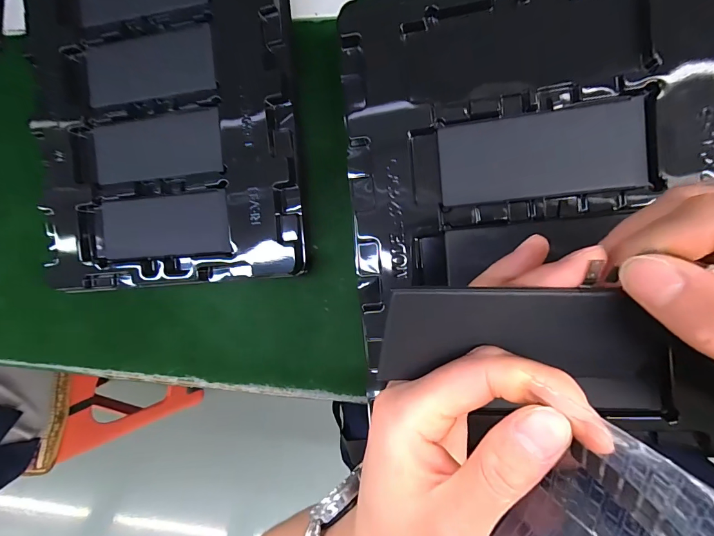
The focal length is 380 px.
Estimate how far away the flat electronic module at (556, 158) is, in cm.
21.6
